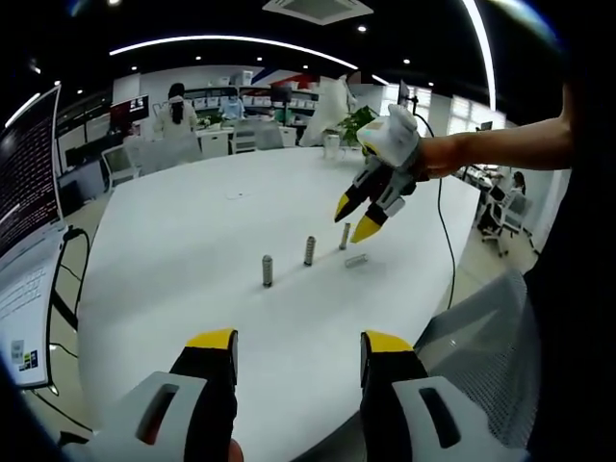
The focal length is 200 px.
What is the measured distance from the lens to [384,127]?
0.683ft

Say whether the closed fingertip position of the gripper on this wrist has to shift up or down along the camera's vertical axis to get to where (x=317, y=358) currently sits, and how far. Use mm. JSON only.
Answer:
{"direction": "down", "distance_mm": 90}

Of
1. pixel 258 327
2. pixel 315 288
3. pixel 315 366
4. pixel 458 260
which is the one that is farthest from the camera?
pixel 458 260

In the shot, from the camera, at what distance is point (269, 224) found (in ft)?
1.548

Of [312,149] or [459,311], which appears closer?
[459,311]

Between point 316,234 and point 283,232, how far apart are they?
73mm

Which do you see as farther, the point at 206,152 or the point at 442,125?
the point at 442,125

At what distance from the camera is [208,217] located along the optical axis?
482 mm

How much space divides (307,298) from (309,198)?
37.3cm

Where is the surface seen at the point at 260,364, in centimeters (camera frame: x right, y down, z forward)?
(-5.2, 15.1, 21.2)

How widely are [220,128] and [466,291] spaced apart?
408.7 centimetres

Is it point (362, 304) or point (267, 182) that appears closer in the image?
point (362, 304)

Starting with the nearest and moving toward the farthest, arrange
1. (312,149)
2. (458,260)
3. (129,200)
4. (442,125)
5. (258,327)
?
1. (258,327)
2. (458,260)
3. (129,200)
4. (312,149)
5. (442,125)

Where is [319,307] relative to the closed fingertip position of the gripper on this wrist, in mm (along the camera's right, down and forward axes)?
(21, 42, 178)

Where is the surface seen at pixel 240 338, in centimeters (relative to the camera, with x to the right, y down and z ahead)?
(-8.3, 12.9, 23.9)

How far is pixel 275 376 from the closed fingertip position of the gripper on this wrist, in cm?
13.9

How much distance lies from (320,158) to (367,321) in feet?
3.369

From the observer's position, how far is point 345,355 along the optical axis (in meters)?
0.230

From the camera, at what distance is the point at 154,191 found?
2.036ft

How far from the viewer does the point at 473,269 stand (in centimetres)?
163.5

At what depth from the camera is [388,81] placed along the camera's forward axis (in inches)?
171.58

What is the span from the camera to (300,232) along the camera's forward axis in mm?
455

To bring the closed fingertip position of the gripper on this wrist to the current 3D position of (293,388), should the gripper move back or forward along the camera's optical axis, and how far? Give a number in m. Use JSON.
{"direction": "forward", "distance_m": 0.075}

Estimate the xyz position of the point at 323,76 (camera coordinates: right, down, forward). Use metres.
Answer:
(0.659, -5.176, 4.862)

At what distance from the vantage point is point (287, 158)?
1.047m

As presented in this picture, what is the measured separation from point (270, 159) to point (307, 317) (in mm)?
936

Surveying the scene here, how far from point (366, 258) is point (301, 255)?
0.418ft
